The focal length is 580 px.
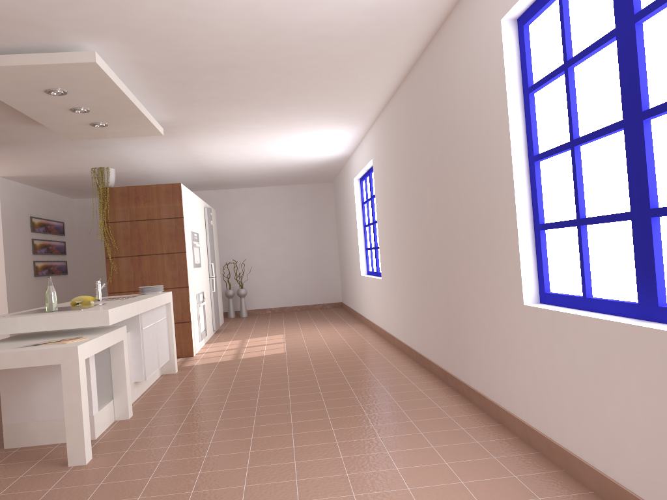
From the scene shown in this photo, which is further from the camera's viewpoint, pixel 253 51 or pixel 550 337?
pixel 253 51

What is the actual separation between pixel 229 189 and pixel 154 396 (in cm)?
712

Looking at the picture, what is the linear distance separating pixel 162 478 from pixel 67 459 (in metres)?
0.76

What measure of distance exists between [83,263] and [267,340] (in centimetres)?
538

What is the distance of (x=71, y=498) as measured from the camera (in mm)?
2671

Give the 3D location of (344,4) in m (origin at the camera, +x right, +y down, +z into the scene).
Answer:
(0.07, -1.45, 3.40)

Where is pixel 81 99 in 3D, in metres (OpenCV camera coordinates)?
(-1.92, -1.14, 4.39)

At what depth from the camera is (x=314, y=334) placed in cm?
767

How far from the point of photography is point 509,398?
3.16 m

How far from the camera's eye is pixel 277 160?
8522 millimetres

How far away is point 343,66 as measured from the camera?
452 cm

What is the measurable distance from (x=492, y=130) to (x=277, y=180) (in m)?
7.74

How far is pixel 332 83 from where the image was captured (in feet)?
16.2

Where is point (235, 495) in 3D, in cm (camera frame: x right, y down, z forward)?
(-43, 109, 256)

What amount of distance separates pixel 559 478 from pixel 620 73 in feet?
5.47

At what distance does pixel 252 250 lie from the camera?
11.4 meters

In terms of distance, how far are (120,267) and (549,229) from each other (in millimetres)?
5127

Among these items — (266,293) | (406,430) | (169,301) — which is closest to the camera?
(406,430)

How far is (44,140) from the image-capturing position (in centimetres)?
620

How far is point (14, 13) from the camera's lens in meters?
3.20

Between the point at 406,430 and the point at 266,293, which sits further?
the point at 266,293

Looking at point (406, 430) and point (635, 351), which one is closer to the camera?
point (635, 351)

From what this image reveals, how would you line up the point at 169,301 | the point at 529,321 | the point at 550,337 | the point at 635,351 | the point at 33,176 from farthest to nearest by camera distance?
1. the point at 33,176
2. the point at 169,301
3. the point at 529,321
4. the point at 550,337
5. the point at 635,351
